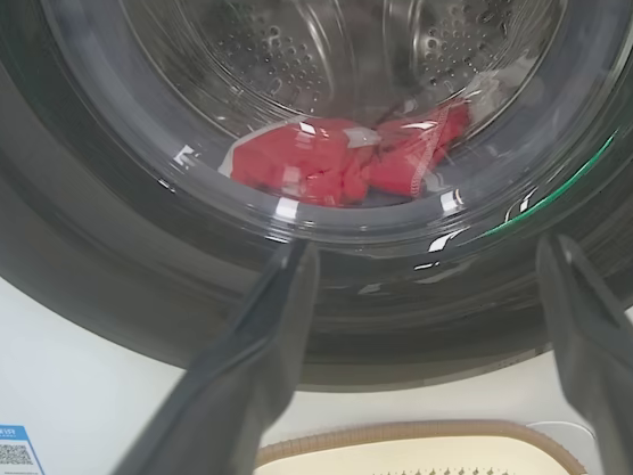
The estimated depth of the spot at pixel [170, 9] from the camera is 33.6 cm.
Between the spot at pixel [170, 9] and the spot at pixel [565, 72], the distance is 23.7 cm.
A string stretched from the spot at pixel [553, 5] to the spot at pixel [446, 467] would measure 36.4 cm.
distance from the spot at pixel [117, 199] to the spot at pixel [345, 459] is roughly 26.3 cm
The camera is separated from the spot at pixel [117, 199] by 32.4 cm.
